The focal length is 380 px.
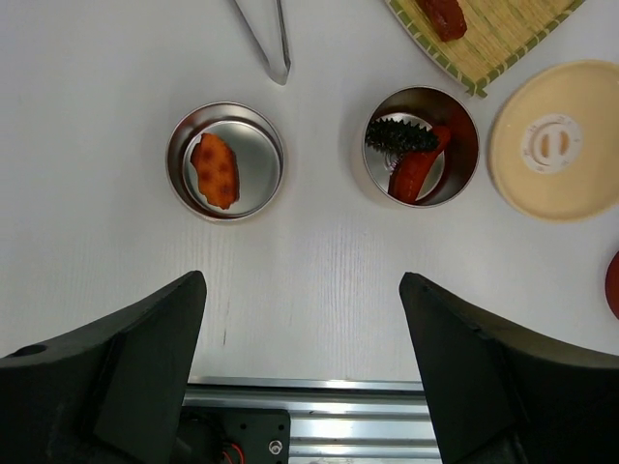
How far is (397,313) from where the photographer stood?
0.416 m

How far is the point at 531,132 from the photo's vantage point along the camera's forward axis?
0.270 metres

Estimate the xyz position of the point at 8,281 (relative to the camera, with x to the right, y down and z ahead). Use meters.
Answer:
(-0.306, 0.047, 0.377)

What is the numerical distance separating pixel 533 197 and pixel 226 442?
37.6cm

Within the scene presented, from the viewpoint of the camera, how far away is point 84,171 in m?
0.381

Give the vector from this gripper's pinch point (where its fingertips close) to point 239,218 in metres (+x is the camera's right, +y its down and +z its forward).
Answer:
(-0.067, -0.035, 0.213)

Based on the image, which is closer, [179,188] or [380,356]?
[179,188]

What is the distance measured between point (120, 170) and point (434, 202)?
321 mm

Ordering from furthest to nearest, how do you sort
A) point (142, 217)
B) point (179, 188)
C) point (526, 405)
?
point (142, 217) > point (179, 188) > point (526, 405)

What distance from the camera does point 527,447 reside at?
0.071 meters

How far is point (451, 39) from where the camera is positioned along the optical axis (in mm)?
401

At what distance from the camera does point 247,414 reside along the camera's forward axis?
400 millimetres

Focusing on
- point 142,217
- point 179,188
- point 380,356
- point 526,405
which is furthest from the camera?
point 380,356

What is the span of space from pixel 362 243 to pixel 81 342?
0.347m

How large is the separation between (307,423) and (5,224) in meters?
0.374

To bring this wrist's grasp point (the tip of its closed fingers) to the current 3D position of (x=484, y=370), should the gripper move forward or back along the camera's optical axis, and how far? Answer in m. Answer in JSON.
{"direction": "back", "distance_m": 0.064}

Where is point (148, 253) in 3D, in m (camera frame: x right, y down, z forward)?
(-0.168, 0.019, 0.389)

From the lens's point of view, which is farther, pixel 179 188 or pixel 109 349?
pixel 179 188

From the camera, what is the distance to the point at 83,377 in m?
0.070

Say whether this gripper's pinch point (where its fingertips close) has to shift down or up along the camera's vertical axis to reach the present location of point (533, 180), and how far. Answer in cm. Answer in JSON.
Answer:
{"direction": "up", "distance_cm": 6.1}

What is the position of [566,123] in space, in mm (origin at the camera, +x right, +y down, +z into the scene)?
(183, -81, 267)

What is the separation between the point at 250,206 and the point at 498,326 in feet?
1.069

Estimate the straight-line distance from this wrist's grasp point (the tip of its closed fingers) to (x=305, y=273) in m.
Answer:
0.257

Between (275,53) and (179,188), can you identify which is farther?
(275,53)

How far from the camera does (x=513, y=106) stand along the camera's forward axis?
26.2cm

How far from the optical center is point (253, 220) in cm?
39.9
